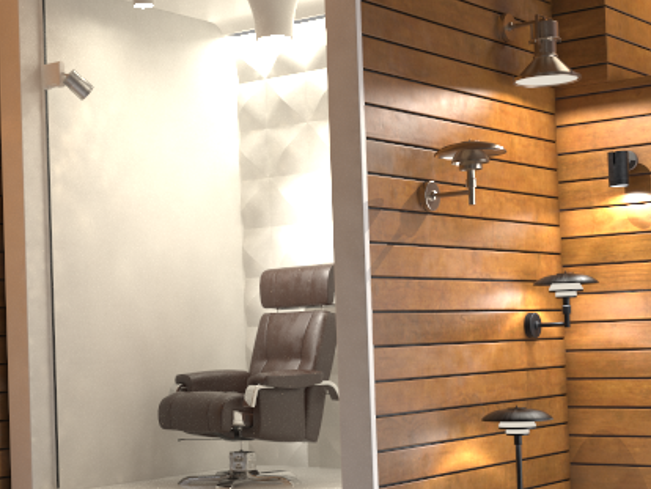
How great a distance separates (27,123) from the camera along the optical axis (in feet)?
21.3

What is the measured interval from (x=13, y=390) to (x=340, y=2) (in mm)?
2425

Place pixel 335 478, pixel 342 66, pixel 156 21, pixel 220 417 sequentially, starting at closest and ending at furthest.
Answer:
pixel 342 66 → pixel 220 417 → pixel 335 478 → pixel 156 21

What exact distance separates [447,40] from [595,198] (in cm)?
122

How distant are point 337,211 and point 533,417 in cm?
115

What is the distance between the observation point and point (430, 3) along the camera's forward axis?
590cm

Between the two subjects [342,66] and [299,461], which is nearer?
[342,66]

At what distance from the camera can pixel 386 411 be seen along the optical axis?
213 inches

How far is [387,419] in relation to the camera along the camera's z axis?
17.8ft

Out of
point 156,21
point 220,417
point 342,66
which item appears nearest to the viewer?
point 342,66

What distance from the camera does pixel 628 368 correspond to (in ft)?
21.6

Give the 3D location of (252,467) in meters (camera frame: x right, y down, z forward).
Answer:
(-0.36, 1.09, 6.78)

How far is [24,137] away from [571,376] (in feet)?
9.27

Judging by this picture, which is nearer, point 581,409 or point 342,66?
point 342,66

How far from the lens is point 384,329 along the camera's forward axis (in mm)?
5442

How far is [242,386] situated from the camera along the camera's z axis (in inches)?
279

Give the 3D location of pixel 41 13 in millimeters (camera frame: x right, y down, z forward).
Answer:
(-1354, -1103, 6597)

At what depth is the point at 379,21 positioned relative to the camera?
219 inches

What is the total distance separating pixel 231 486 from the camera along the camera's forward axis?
21.3 ft

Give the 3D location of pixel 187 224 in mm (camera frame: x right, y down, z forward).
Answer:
(-735, -109, 7412)

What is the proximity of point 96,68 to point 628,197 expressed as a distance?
2.63 metres

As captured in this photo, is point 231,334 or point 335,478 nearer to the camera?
point 335,478

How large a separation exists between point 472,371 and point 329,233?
1703mm
